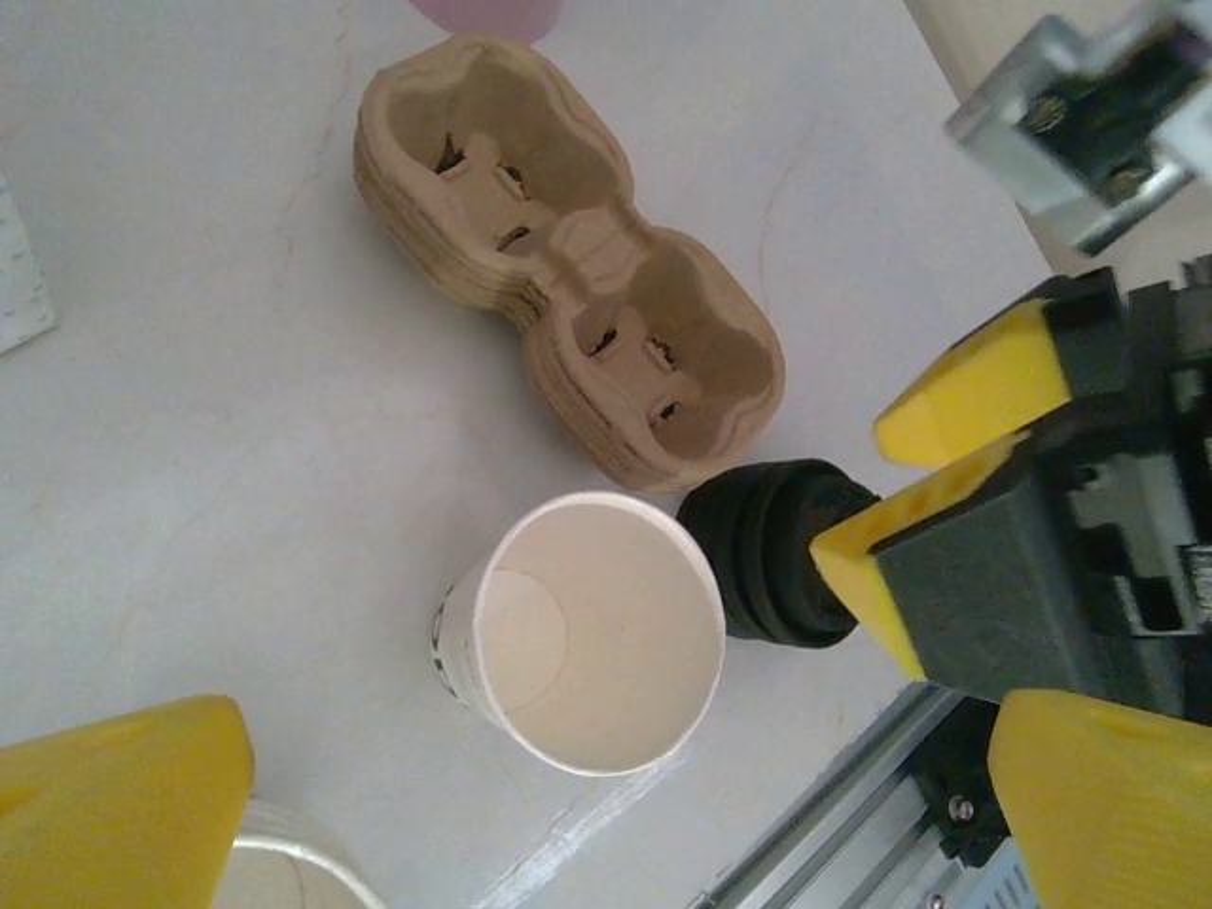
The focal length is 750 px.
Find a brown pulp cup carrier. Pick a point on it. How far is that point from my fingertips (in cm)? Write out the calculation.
Where the fingertips would meet: pixel (619, 730), depth ~ 9.4 cm
Brown pulp cup carrier: pixel (569, 266), depth ~ 30.9 cm
Forward = object depth - fingertip depth = 30.9 - 9.4 = 21.5 cm
Right of the fingertips ~ -1.7 cm
Down from the fingertips ~ -11.3 cm
Distance = sqrt(forward**2 + right**2 + down**2) = sqrt(21.5**2 + (-1.7)**2 + (-11.3)**2) = 24.3 cm
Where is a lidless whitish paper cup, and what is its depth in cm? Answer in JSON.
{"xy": [588, 635], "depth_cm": 32.6}
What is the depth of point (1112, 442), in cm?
13.1
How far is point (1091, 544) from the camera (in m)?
0.14
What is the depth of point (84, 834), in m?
0.07
